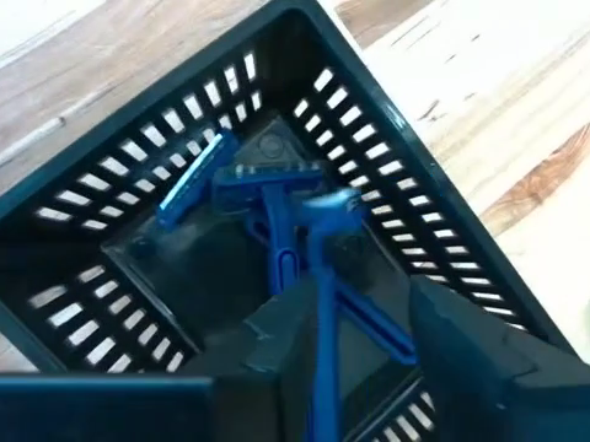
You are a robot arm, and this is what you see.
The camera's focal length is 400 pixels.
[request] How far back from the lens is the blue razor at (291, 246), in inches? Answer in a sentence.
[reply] The distance between the lens and the blue razor at (291, 246) is 5.2 in.
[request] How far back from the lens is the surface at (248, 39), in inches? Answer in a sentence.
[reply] The distance between the lens and the surface at (248, 39) is 4.1 in.
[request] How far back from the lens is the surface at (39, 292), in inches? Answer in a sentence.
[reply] The distance between the lens and the surface at (39, 292) is 4.4 in.
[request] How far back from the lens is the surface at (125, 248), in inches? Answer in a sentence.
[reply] The distance between the lens and the surface at (125, 248) is 5.9 in.
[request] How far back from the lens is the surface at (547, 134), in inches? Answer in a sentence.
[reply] The distance between the lens and the surface at (547, 134) is 7.2 in.
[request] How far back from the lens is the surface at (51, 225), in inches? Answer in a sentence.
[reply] The distance between the lens and the surface at (51, 225) is 4.6 in.
